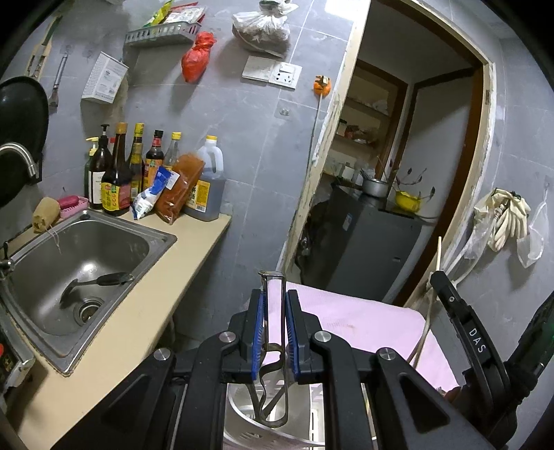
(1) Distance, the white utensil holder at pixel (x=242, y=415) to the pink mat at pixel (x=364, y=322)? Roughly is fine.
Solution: 0.37 meters
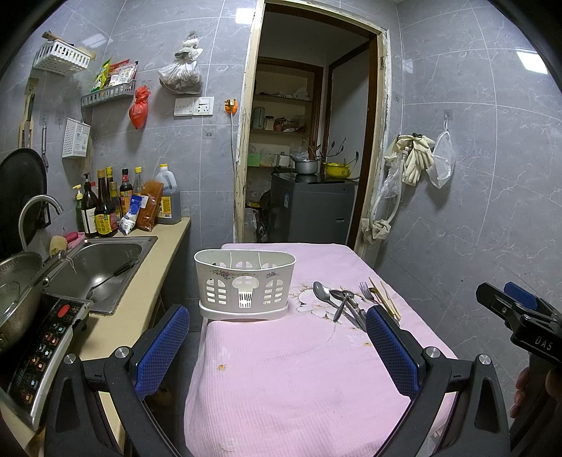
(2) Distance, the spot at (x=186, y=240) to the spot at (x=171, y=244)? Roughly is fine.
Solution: 0.32 meters
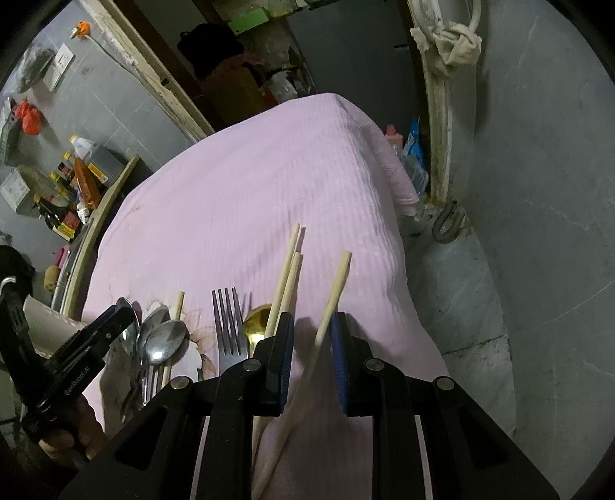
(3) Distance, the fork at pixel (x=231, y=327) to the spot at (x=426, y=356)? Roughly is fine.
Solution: 0.12 meters
